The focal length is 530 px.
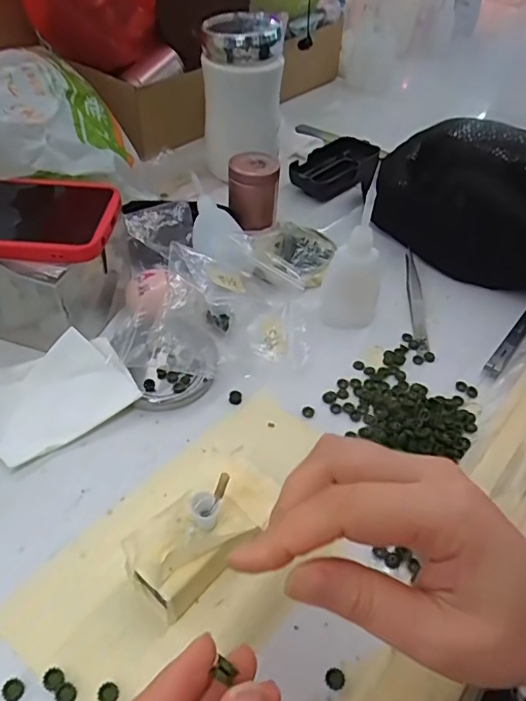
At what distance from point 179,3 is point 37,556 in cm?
57.3

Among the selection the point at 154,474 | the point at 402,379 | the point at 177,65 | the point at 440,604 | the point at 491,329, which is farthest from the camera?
the point at 177,65

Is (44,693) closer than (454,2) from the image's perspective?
Yes

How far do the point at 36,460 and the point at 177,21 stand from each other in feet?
1.70

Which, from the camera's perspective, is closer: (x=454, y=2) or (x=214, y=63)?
(x=214, y=63)

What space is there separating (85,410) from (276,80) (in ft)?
1.19

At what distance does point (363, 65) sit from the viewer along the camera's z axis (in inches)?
29.69

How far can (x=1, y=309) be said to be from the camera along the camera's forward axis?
36.4 cm

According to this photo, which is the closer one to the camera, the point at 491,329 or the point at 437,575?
the point at 437,575

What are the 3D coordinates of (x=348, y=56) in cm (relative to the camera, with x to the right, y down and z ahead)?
(12.5, -43.1, 77.3)

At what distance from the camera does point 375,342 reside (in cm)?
40.3

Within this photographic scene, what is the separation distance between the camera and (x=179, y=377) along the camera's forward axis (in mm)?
367

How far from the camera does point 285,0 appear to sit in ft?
2.01

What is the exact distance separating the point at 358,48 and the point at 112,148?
0.49 m

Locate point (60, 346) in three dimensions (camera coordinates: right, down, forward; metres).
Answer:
(-0.134, -0.003, 0.350)

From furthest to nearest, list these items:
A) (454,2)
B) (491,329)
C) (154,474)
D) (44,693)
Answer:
(454,2)
(491,329)
(154,474)
(44,693)

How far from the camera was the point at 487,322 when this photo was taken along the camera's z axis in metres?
0.43

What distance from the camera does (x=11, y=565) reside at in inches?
10.93

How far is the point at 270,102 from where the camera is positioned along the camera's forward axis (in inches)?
20.66

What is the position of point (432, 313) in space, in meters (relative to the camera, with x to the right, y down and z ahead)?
(0.137, -0.030, 0.427)

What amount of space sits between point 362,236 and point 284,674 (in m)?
0.27

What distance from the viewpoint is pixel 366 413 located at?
354 millimetres

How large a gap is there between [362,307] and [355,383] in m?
0.07
